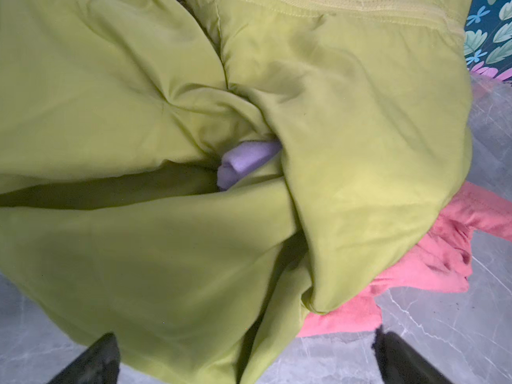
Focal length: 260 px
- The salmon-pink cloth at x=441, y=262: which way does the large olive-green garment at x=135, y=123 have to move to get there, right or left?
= right
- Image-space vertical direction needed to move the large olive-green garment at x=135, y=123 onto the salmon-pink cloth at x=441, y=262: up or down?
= down
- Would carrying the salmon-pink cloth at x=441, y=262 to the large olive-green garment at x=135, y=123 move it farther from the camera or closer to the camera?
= closer
